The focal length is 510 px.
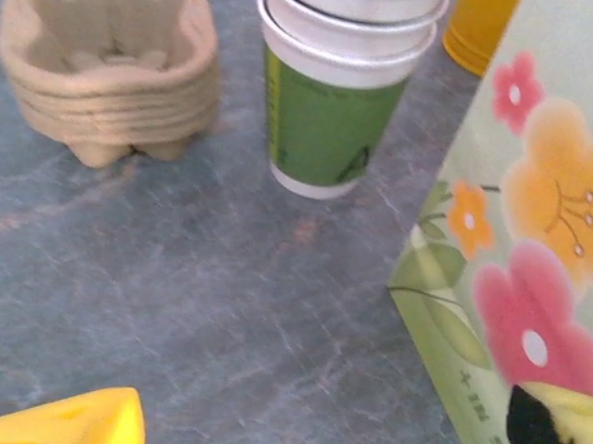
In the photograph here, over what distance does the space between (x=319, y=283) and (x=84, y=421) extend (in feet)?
0.679

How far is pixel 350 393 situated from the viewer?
0.244 meters

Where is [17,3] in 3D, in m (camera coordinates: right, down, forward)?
(-0.144, -0.114, 0.267)

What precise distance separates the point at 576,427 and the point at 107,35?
314mm

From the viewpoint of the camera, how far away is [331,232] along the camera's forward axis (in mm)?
302

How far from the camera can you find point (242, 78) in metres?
0.379

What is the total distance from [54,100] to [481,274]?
0.678ft

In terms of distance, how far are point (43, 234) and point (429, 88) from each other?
0.967ft

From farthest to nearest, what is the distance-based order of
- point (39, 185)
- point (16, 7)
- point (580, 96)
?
point (39, 185)
point (16, 7)
point (580, 96)

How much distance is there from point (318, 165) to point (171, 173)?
93 millimetres

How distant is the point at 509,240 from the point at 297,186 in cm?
16.0

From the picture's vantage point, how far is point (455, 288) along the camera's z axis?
0.211 meters

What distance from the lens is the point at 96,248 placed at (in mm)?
276

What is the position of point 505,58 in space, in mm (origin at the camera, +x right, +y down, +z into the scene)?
(65, -51, 155)

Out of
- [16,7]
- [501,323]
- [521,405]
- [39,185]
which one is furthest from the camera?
[39,185]

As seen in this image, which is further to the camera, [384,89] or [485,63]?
[485,63]

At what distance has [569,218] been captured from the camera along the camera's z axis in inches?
5.48

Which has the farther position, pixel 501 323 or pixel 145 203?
pixel 145 203

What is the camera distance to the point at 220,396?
23.6 centimetres

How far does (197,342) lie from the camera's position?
0.251 meters

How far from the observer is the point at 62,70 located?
275 millimetres

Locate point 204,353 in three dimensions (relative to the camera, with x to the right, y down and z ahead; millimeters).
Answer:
(-44, 64, 248)

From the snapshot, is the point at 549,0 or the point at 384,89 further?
the point at 384,89
